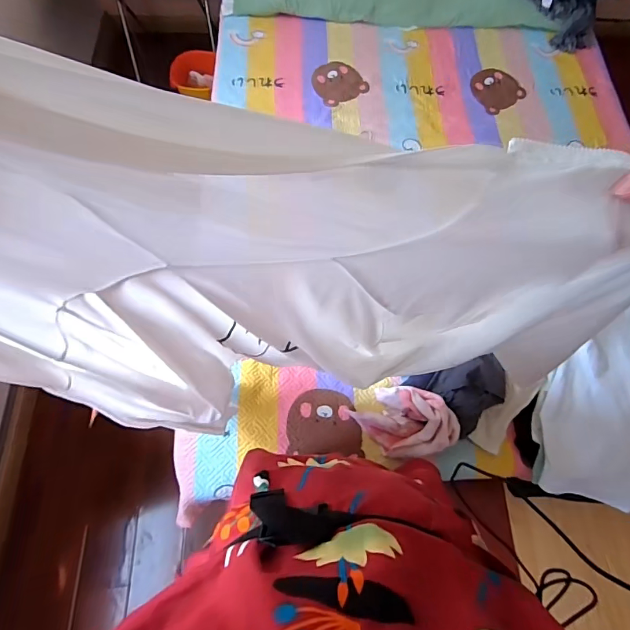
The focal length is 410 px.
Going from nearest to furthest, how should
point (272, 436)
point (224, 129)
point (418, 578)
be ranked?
point (224, 129)
point (418, 578)
point (272, 436)

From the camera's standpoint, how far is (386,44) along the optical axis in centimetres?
138.3

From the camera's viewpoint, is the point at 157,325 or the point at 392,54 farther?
the point at 392,54

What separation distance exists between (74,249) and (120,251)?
0.089 feet

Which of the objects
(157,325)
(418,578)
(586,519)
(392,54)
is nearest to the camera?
(418,578)

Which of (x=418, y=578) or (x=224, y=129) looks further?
(x=418, y=578)

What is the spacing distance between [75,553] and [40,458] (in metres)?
0.306

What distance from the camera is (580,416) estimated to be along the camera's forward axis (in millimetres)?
918

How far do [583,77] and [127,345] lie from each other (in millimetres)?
1665

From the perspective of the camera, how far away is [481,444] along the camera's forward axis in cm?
98.0

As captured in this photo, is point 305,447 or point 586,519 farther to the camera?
point 586,519

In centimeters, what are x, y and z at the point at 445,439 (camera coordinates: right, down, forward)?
(30.2, 27.5, 92.6)

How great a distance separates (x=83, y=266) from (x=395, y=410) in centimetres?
80.5

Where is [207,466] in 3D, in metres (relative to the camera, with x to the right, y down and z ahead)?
(-0.237, 0.338, 1.017)

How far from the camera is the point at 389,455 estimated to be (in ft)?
3.220

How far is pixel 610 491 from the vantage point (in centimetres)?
92.3

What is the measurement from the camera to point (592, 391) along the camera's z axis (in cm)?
90.3

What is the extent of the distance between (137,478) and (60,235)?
1.318 meters

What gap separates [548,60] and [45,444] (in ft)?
7.109

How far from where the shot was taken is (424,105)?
128.9cm

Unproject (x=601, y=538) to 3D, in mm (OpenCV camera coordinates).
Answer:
(850, 648, 1180)

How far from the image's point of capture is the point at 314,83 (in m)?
1.320

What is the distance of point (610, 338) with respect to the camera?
0.898 metres
